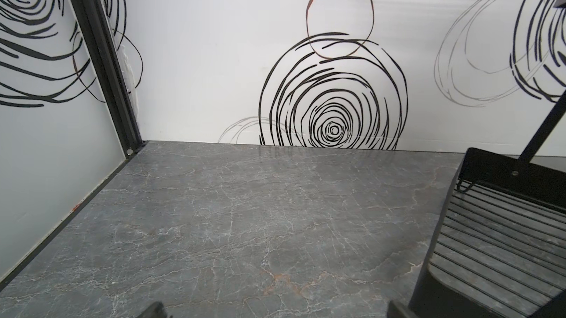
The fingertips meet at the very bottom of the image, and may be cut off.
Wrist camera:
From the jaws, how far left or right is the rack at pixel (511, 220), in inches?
right: 12.2
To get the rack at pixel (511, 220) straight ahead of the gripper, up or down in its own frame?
down
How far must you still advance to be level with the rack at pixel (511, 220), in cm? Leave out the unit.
19.0
